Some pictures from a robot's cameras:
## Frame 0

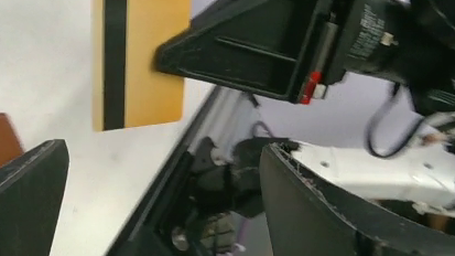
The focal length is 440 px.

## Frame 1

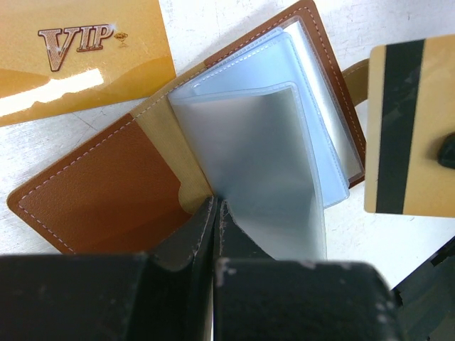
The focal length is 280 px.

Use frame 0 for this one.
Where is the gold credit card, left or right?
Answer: left
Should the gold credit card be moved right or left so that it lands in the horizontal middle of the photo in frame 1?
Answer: left
